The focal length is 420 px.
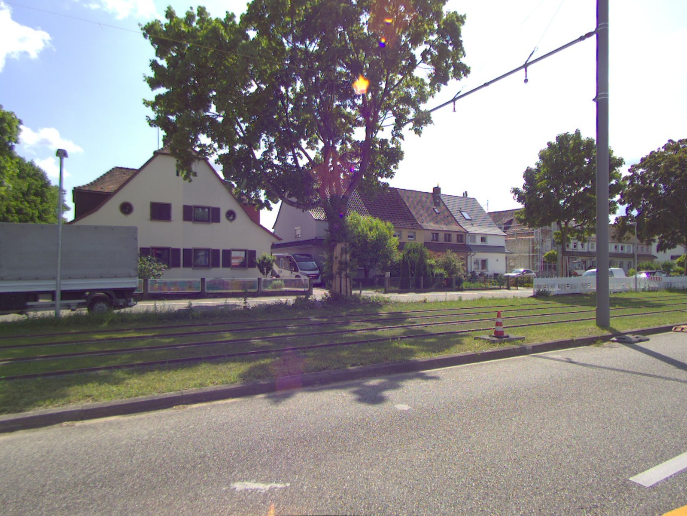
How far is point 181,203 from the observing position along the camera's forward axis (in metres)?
27.4

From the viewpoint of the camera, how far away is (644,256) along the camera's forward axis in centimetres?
7071

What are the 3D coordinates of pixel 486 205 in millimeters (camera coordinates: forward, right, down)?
(63093, 20979, -7425)

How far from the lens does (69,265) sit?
1236cm

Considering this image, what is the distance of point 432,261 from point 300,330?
2549cm

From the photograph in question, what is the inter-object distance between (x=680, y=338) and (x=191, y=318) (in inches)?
476

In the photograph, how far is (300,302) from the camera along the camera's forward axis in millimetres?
15201

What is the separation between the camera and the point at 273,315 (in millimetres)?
12735

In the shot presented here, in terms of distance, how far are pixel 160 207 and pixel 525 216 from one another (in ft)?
77.7

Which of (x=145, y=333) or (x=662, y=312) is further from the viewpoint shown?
(x=662, y=312)

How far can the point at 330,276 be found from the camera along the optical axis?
1800cm

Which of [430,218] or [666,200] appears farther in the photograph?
[430,218]

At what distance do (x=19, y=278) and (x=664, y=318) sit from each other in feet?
60.0

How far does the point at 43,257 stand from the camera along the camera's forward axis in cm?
1203

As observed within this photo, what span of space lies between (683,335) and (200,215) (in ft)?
84.9

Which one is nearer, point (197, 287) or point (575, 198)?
point (197, 287)

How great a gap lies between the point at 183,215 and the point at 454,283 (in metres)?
20.6

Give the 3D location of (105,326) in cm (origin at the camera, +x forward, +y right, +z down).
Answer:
(1056, -609, 167)

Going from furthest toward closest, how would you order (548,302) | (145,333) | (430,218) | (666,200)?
(430,218)
(666,200)
(548,302)
(145,333)

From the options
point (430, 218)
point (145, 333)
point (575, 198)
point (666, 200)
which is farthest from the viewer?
point (430, 218)

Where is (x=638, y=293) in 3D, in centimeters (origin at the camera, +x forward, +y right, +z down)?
(2472, 1681, 196)

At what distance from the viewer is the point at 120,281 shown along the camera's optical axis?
13010 mm

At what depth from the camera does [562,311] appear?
1524 centimetres
